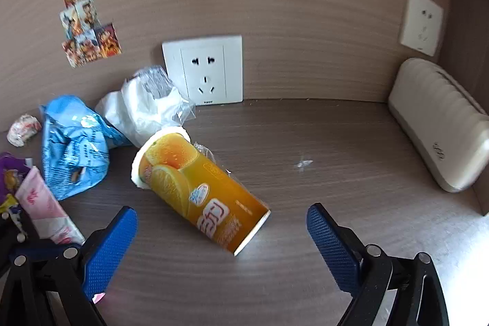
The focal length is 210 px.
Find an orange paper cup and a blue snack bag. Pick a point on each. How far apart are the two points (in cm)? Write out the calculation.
Orange paper cup: pixel (200, 190), depth ≈ 12.3 cm
Blue snack bag: pixel (73, 147), depth ≈ 14.0 cm
Offset in the image plane ≈ 11.1 cm
Depth offset = 14.0 − 12.3 = 1.7 cm
Distance = √(offset in the image plane² + depth offset²) = √(11.1² + 1.7²) = 11.2 cm
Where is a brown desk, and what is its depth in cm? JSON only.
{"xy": [291, 285], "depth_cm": 11.4}
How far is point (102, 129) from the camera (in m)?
0.171
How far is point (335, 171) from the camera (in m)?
0.176
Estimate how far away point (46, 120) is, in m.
0.133
